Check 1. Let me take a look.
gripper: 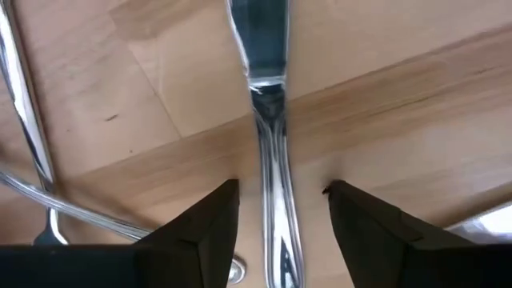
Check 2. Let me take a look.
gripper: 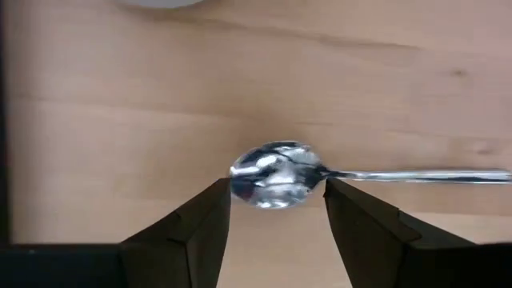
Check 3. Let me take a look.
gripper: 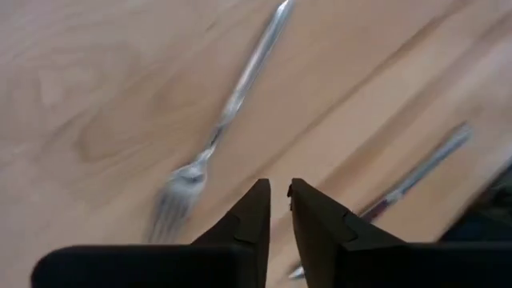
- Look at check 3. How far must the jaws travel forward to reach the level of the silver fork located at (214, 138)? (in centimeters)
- 6 cm
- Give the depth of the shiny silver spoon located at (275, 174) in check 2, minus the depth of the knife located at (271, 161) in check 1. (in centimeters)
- 2 cm
